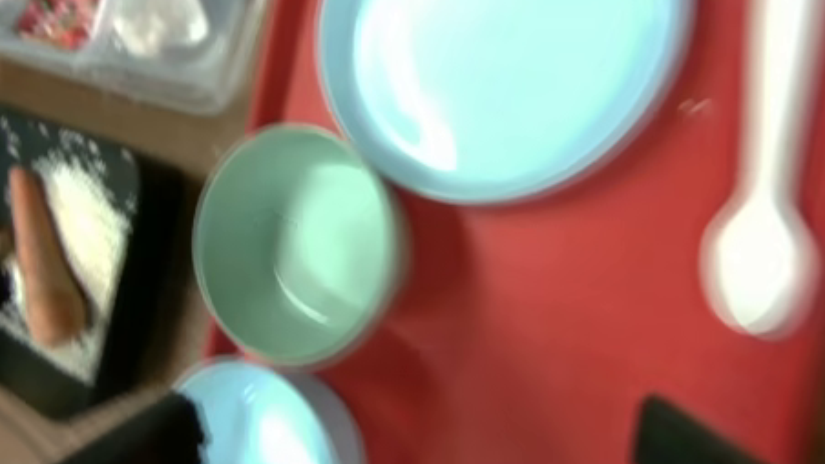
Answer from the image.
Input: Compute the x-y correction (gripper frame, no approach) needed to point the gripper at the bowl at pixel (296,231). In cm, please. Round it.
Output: It's 7 centimeters left and 9 centimeters down in the gripper's frame.
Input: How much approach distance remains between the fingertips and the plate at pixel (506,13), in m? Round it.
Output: 0.25 meters along the approach axis.
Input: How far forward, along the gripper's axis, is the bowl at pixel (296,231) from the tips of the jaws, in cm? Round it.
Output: 24 centimeters from the fingertips.
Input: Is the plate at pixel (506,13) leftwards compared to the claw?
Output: Nope.
